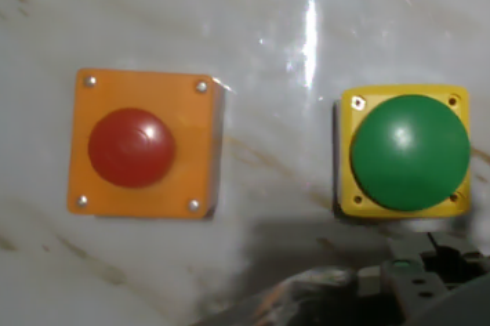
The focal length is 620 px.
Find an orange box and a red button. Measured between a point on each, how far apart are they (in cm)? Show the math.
Orange box: at (148, 113), depth: about 31.7 cm
Red button: at (133, 147), depth: about 31.1 cm
Gap across the image: about 1.7 cm
Depth gap = 31.7 - 31.1 = 0.6 cm
Total distance = sqrt(gap across the image^2 + depth gap^2) = sqrt(1.7^2 + 0.6^2) = 1.8 cm
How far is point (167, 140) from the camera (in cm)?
31.8
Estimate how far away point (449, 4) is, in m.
0.409
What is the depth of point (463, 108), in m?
0.342
